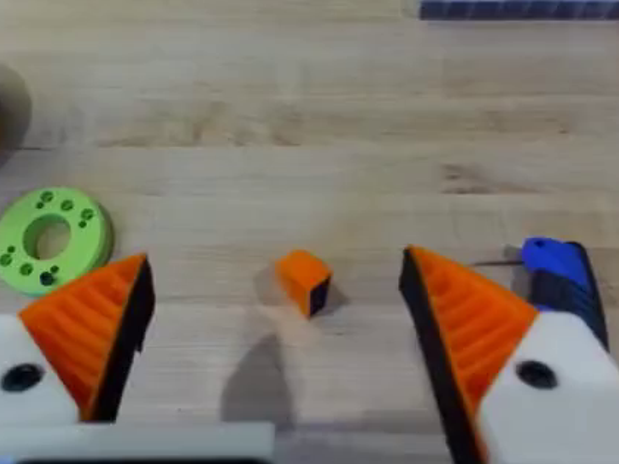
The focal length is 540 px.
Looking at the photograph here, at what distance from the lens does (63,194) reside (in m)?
0.416

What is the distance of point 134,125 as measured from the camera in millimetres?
462

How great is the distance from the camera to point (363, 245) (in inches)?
16.95

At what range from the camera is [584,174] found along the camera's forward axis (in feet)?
1.502

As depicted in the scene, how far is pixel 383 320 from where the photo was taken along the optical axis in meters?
0.411

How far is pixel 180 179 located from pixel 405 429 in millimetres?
260

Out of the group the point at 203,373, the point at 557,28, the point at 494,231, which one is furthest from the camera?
the point at 557,28

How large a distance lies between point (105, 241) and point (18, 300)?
0.082 m

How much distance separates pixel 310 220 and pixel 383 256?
6.3 centimetres

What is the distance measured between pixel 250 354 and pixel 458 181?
21.9 cm

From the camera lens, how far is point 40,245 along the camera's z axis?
0.416m

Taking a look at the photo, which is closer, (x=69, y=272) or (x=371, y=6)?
(x=69, y=272)

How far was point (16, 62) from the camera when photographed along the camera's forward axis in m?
0.482

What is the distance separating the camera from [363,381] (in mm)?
395

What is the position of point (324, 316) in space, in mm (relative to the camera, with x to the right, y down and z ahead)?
(11, 64, 410)

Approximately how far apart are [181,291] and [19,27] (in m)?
0.316

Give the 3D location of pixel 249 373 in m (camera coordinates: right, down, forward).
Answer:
(-0.044, 0.104, 0.394)

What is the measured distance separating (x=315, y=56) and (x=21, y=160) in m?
0.277

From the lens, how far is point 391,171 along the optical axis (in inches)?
17.87

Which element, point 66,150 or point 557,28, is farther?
point 557,28

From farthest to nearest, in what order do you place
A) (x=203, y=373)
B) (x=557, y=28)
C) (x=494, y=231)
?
(x=557, y=28)
(x=494, y=231)
(x=203, y=373)

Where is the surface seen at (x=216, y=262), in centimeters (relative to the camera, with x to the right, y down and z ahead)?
(-7.3, 2.4, 42.2)
